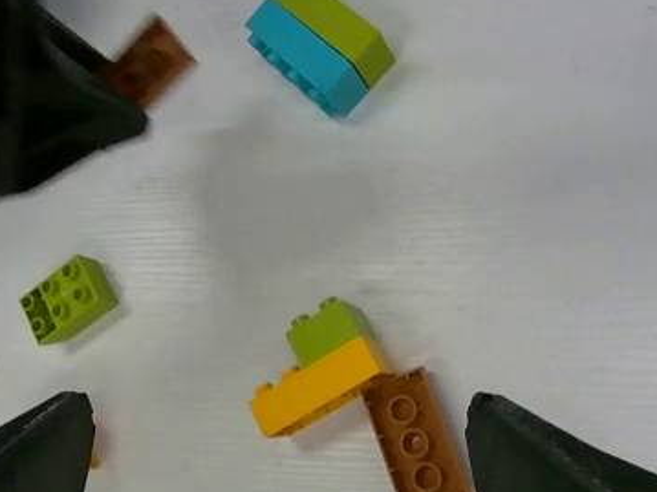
[request] Can you tell how far point (130,114) is from the camera?
[reply] 32.9 cm
[request] Measure how far point (85,33) and point (463,264) are from each other.
[reply] 27.8 cm
[request] How far is point (566,295) away from point (460,44)?
[reply] 13.4 cm
[request] So how far away from us is point (297,353) in this picture?
[reply] 32.9 cm
